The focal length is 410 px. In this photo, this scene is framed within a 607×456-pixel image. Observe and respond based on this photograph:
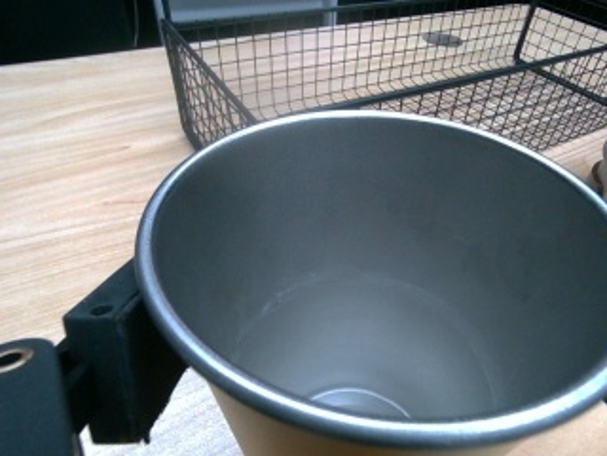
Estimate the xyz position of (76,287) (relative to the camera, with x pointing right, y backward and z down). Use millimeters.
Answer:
(-109, -206, 29)

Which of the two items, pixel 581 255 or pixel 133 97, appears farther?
pixel 133 97

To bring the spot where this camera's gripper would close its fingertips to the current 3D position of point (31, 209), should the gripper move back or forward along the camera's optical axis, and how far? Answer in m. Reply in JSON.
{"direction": "forward", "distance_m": 0.133}

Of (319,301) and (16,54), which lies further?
(16,54)

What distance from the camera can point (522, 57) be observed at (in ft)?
1.457

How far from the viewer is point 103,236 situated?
0.232 m

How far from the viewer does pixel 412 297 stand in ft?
0.370

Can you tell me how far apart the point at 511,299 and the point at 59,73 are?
0.418m

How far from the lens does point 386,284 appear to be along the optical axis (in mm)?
115

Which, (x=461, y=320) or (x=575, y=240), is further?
(x=461, y=320)

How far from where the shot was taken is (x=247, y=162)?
8.7cm

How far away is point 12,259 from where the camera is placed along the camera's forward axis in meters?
0.219

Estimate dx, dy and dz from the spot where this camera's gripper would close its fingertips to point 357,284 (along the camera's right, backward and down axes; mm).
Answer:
(-2, -5, 8)

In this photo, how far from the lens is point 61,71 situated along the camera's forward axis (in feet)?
1.245

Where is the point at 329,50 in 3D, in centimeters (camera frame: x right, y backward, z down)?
(2.8, -44.1, -19.1)

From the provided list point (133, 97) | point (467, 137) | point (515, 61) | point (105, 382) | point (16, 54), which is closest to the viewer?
point (105, 382)

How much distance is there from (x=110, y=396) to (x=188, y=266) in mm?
24

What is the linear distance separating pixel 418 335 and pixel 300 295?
0.116 ft

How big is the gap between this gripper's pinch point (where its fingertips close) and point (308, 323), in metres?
0.027

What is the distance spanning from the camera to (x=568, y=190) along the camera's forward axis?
73mm

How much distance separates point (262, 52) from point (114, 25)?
4.019 feet

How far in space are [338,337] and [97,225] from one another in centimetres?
17.2

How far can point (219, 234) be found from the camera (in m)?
0.086

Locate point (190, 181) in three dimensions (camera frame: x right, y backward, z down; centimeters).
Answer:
(-2.0, -7.6, -0.8)

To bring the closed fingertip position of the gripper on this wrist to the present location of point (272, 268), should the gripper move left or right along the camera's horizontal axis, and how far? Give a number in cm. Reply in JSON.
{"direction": "left", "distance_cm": 2.5}

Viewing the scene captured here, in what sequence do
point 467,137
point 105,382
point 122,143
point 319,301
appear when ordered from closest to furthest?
point 105,382 < point 467,137 < point 319,301 < point 122,143
